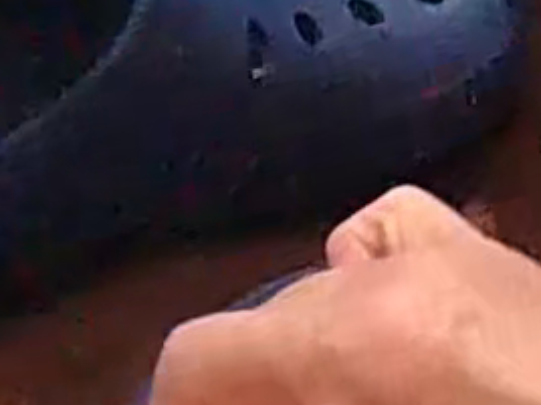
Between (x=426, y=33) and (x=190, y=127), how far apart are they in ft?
0.24

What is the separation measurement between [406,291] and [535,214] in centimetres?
23.4

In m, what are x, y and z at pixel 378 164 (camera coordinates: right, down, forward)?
(0.029, -0.011, 0.381)

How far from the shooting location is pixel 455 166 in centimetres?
40.0

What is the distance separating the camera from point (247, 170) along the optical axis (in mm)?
363

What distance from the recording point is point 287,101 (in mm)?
360

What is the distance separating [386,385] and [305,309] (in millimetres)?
23

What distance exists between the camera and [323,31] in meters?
0.37

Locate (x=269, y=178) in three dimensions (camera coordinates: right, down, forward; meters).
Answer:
(-0.001, -0.006, 0.364)

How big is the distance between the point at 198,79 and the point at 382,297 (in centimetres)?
13.0

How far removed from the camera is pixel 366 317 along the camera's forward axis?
9.43 inches

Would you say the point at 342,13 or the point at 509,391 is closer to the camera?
the point at 509,391

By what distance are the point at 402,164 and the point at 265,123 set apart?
0.155 feet

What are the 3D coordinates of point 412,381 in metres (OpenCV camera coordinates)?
(0.024, 0.030, 0.232)

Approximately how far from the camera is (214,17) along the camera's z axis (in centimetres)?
35.0

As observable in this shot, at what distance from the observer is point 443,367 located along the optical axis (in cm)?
23.2

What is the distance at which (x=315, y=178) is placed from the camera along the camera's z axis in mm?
369

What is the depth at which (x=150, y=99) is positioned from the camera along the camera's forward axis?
1.180ft
